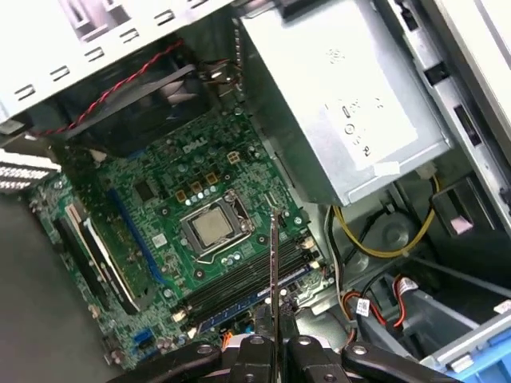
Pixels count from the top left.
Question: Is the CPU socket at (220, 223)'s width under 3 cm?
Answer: no

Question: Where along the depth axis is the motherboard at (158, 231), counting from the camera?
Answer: 33.3 cm

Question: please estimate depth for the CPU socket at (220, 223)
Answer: 32.8 cm

